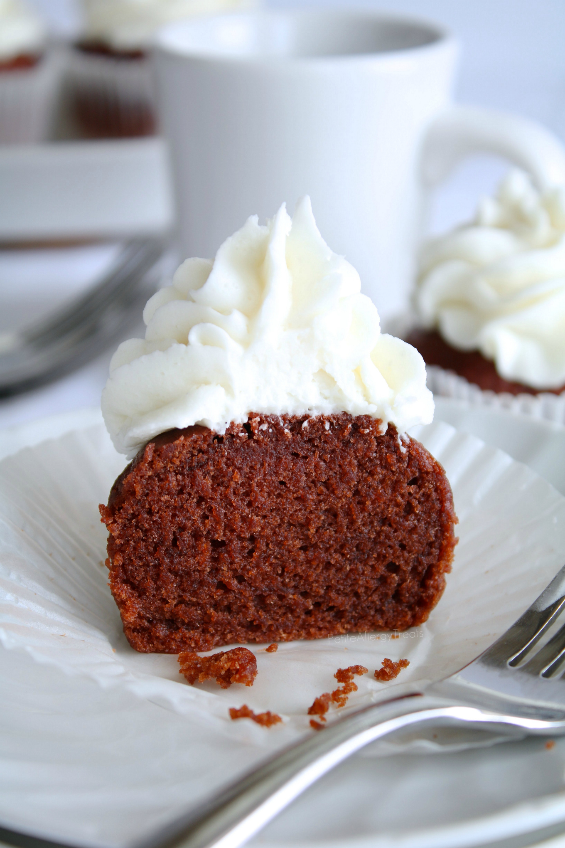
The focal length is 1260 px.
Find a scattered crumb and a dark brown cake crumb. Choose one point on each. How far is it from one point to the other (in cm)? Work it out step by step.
Scattered crumb: at (219, 666), depth ≈ 21.7 cm
Dark brown cake crumb: at (278, 533), depth ≈ 22.9 cm
Difference in the image plane ≈ 2.4 cm
Depth difference = 22.9 − 21.7 = 1.2 cm
Distance = √(difference in the image plane² + depth difference²) = √(2.4² + 1.2²) = 2.7 cm
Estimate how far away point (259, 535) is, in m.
0.23
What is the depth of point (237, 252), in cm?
22.7
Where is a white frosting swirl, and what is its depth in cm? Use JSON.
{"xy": [262, 342], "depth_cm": 21.6}
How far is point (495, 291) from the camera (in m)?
0.32
